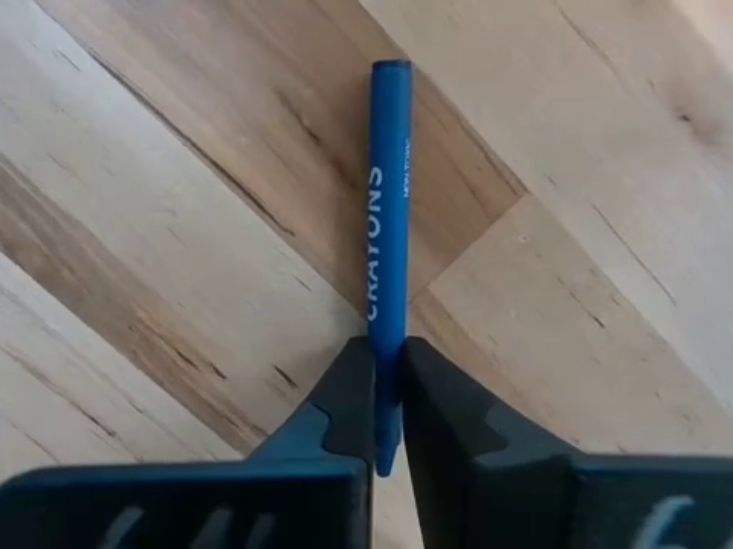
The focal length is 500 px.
Length of the blue crayon? In metres, please. Just the number.
0.084
